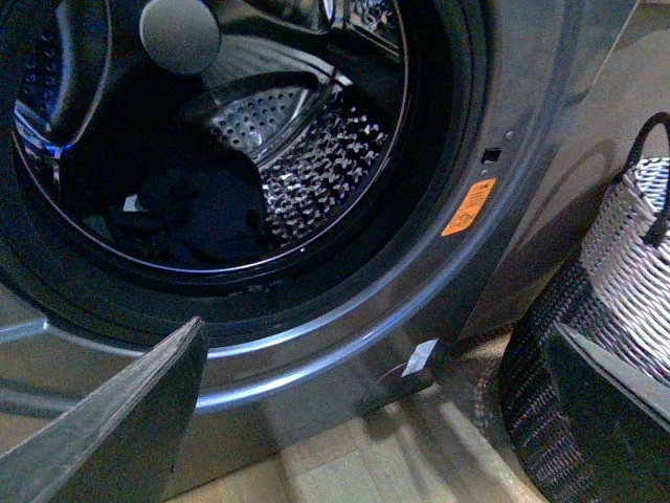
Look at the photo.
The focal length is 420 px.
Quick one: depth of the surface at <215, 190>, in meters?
0.494 m

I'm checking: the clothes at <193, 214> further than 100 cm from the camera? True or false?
false

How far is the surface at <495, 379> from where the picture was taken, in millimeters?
765 mm

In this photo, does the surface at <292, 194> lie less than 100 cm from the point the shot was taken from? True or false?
true

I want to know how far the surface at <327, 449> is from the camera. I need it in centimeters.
62.0 cm

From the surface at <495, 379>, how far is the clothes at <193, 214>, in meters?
0.606 m

